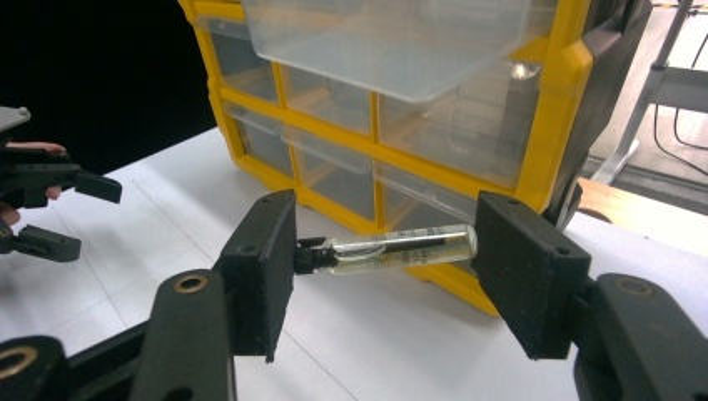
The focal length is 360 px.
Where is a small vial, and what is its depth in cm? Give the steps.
Pixel: (409, 248)
Edges: (327, 257), (476, 240)
Size in the image = sqrt((476 - 327)^2 + (257 - 240)^2) = 150 px
Physical size ≈ 3.5 cm
Distance from the camera = focal length * physical size / size in the image = 360 * 3.5 / 150 = 8.4 cm
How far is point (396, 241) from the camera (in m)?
0.083
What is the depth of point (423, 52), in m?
0.124
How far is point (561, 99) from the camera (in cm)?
17.7
